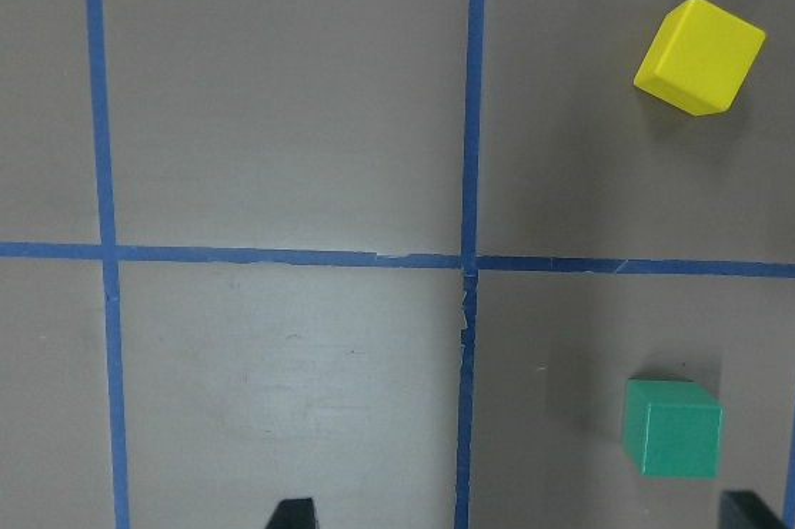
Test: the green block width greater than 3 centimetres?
Yes.
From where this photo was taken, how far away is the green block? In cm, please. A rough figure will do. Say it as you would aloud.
Forty-two centimetres.
